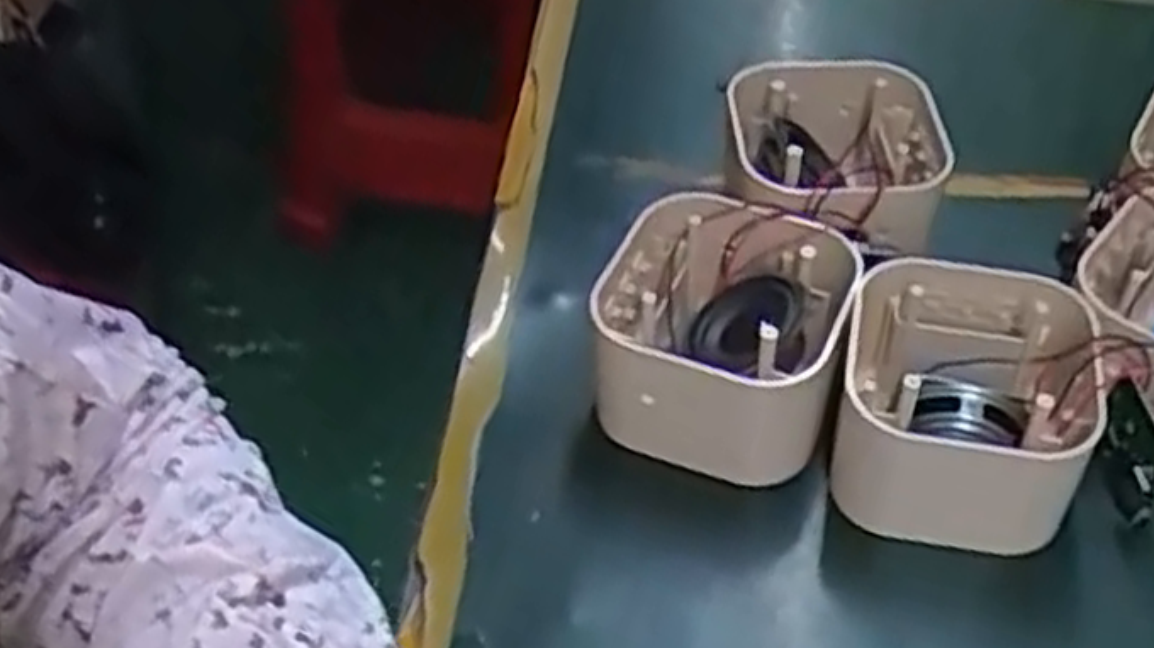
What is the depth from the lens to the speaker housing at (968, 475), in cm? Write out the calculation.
Edge pixels: (970, 264), (972, 552)
True size across the view ≈ 10.6 cm
Apparent size = √((972 − 970)² + (552 − 264)²) = 288 px
Focal length ≈ 1270 px
Distance from the camera = focal length × true size / apparent size = 1270 × 10.6 / 288 = 46.7 cm
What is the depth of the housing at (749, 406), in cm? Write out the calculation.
Edge pixels: (750, 204), (675, 467)
True size across the view ≈ 10.5 cm
Apparent size = √((750 − 675)² + (467 − 204)²) = 273 px
Distance from the camera = focal length × true size / apparent size = 1270 × 10.5 / 273 = 48.8 cm
